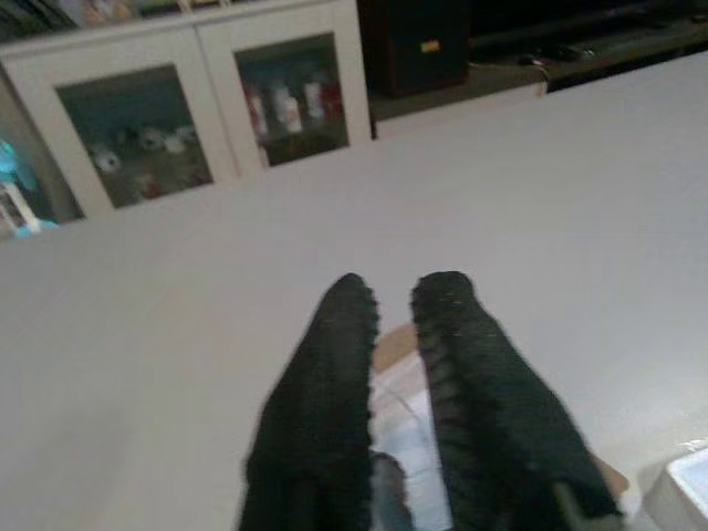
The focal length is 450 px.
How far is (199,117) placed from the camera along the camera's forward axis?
93.6 centimetres

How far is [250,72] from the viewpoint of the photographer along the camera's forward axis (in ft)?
3.112

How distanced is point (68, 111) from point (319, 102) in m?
0.505

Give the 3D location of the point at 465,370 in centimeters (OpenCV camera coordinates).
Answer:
(1.6, 1.6, 6.9)

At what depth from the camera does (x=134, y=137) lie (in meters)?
0.921

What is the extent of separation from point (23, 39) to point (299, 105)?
0.581m

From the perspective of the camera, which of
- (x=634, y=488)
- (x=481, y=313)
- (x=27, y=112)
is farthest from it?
(x=27, y=112)

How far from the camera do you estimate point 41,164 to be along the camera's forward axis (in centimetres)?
99.6

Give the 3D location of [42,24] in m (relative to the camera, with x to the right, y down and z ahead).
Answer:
(-0.660, -0.513, 0.941)

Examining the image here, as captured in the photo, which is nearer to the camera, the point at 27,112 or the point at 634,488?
the point at 634,488

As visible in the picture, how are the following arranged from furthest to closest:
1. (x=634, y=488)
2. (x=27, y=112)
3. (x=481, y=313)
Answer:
(x=27, y=112)
(x=634, y=488)
(x=481, y=313)

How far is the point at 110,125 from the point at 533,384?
1.020m

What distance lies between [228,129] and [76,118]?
0.283 meters

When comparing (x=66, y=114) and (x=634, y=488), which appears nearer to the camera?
(x=634, y=488)

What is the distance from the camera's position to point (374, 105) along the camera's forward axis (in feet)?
3.598

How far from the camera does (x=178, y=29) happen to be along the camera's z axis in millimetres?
847

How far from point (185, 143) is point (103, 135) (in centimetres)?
15.4

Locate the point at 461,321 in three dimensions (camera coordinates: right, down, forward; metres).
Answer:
(0.018, 0.009, 0.077)

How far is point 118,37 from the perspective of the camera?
81.8 centimetres

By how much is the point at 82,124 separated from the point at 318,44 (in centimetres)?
49.9

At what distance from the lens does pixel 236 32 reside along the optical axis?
34.90 inches

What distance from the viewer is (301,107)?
1034mm

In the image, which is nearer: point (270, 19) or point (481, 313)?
point (481, 313)
